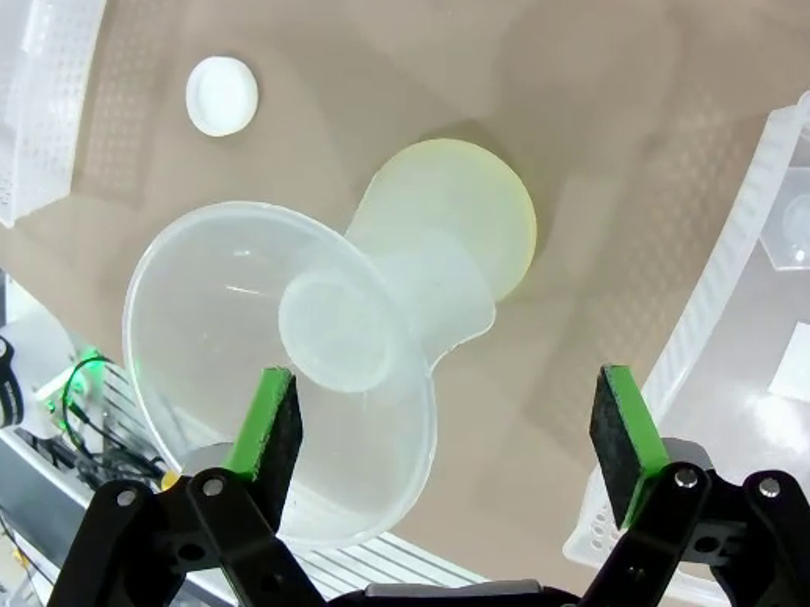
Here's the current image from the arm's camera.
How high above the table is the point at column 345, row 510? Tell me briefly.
Its height is 8.2in.
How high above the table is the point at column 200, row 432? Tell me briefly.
Its height is 8.2in.
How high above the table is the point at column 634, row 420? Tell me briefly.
Its height is 8.6in.
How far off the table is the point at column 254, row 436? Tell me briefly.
Its height is 9.6in.
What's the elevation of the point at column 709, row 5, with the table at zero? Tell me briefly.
It's 0.0in up.
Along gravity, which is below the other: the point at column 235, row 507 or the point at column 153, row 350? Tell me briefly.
It's the point at column 153, row 350.
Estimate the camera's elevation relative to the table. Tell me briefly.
The camera is at 12.9in.
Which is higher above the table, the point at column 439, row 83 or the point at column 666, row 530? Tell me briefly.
The point at column 666, row 530 is higher.
